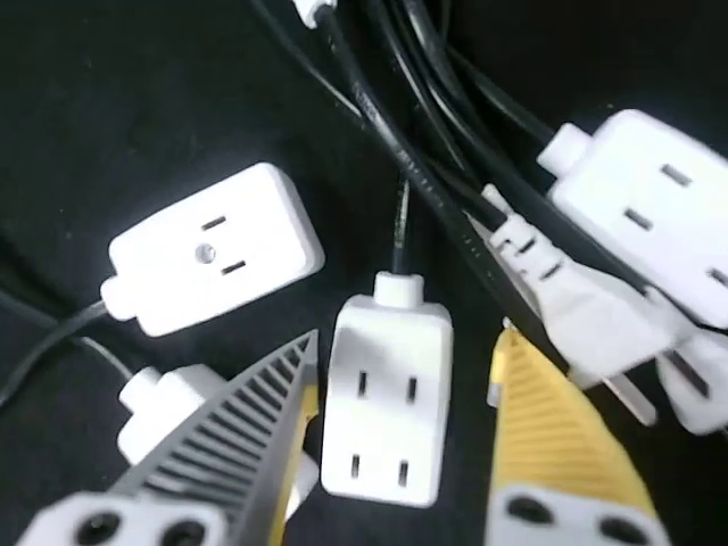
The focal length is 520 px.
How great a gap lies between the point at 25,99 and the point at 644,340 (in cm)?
17.8

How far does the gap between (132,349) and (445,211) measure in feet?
0.334

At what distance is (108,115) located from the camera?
151 millimetres

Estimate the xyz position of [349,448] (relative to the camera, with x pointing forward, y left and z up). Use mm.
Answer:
(127, 1, -45)

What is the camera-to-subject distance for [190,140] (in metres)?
0.149

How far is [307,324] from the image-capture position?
147 mm

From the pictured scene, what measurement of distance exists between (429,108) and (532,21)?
4.0cm

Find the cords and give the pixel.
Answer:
(427, 182)

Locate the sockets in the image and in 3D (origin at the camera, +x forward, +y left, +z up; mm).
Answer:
(382, 410), at (126, -8, -35)

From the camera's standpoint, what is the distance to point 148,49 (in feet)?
0.488

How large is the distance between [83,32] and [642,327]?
0.544ft

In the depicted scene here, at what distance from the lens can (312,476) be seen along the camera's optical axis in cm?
14.3

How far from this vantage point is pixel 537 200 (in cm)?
12.0

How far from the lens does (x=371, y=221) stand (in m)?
0.143

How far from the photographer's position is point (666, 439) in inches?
5.36

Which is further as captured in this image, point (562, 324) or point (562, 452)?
point (562, 324)

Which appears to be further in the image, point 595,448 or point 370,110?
point 370,110

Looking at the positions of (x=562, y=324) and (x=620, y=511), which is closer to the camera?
(x=620, y=511)

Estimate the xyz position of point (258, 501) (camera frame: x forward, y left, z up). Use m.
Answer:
(0.081, 0.015, -0.037)
